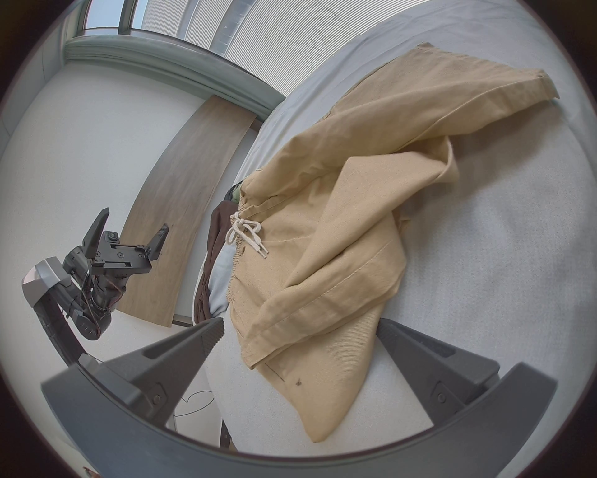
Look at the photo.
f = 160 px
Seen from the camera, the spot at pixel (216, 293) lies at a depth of 34.6 centimetres.
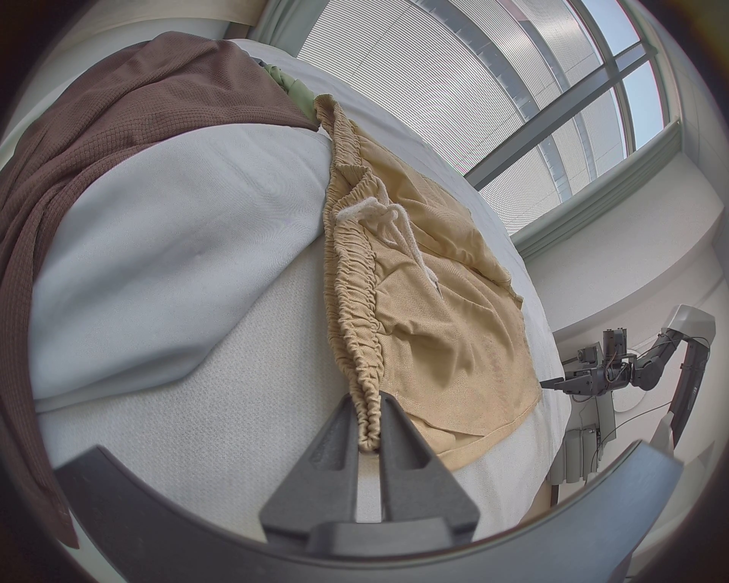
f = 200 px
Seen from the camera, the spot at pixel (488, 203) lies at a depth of 128.9 centimetres.
